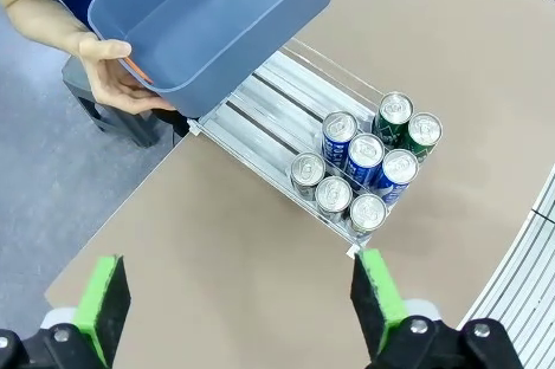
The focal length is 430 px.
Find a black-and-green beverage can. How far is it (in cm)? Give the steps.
Position in the image: (395, 108)
Endpoints: (376, 112), (406, 124)
Size in pixels = √((406 − 376)² + (124 − 112)²) = 32 px
Physical size ≈ 4.8 cm
Depth = focal length × physical size ÷ size in pixels = 430 × 4.8 ÷ 32 = 64.5 cm
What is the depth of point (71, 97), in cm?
197.9
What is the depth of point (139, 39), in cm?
57.1
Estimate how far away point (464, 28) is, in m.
0.782
